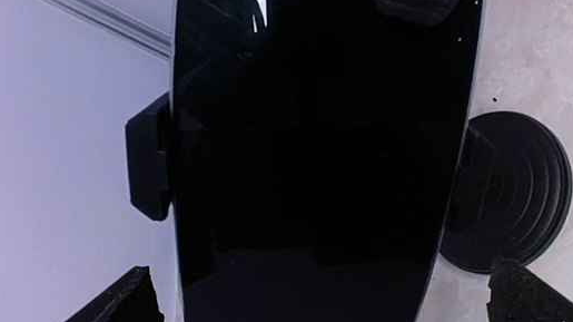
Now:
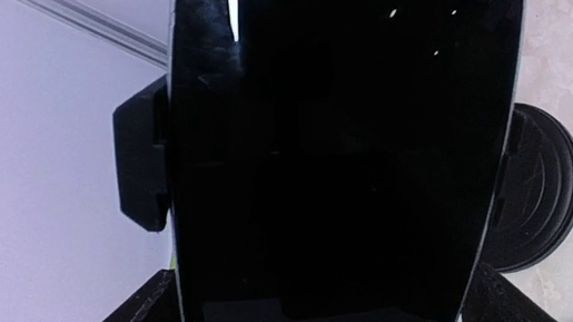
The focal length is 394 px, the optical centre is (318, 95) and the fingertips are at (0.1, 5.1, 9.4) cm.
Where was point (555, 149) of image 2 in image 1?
[545, 159]
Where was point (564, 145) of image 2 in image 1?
[553, 155]
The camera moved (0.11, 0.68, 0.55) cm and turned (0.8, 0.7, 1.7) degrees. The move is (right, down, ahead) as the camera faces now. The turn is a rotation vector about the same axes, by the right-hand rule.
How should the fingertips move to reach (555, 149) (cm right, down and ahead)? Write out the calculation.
Match in image 1: (545, 159)
Lens distortion: too large to triangulate
Estimated depth ≈ 21.5 cm
Right of the camera ≈ 14.9 cm
Down from the camera ≈ 3.4 cm
From the fingertips = (right, down, depth) − fingertips = (14.9, 3.4, 21.5) − (0.1, 5.1, 9.4) = (14.8, -1.7, 12.1) cm
Between the fingers? no
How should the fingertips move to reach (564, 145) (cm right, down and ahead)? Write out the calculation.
Match in image 1: (553, 155)
Lens distortion: too large to triangulate
Estimated depth ≈ 21.3 cm
Right of the camera ≈ 15.5 cm
Down from the camera ≈ 3.1 cm
From the fingertips = (right, down, depth) − fingertips = (15.5, 3.1, 21.3) − (0.1, 5.1, 9.4) = (15.4, -2.0, 11.9) cm
Between the fingers? no
